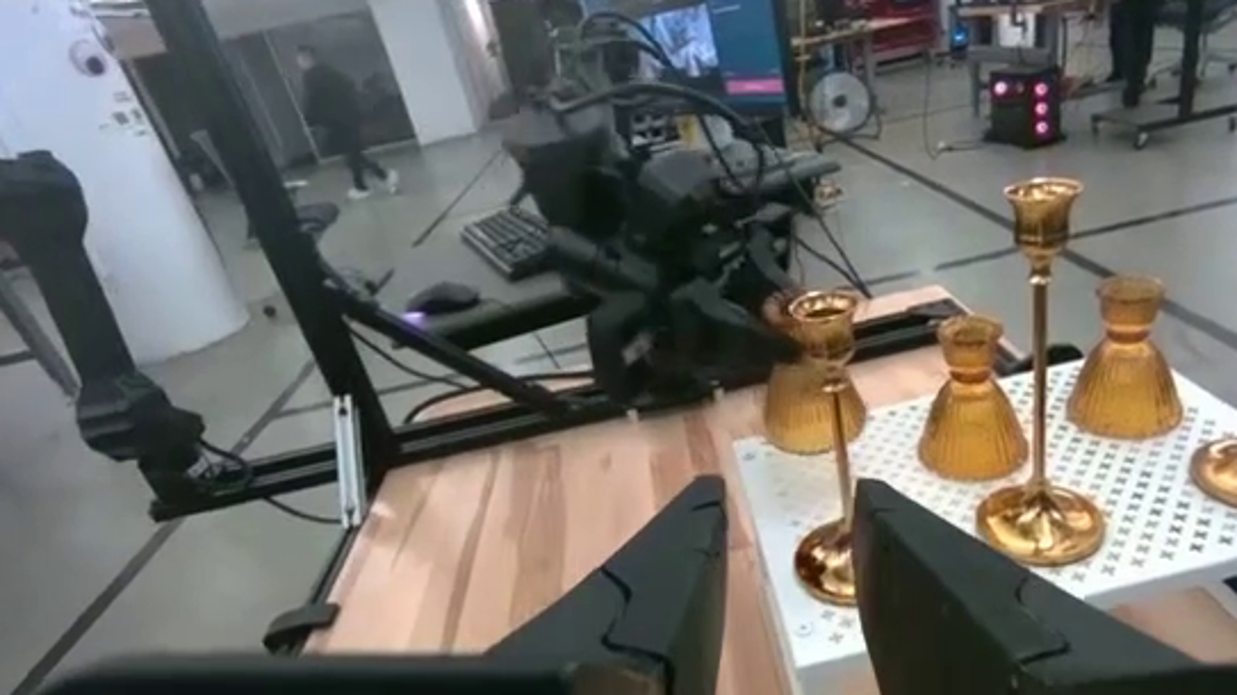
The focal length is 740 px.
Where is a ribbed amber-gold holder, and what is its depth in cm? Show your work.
Pixel: (971, 447)
Edges: (972, 317), (972, 479)
Size in the image = 479 - 317 = 162 px
True size ≈ 10.2 cm
Distance from the camera = focal length · true size / size in the image = 740 · 10.2 / 162 = 46.6 cm
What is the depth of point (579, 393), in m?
0.95
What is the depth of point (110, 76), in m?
3.54
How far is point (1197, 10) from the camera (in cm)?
440.7
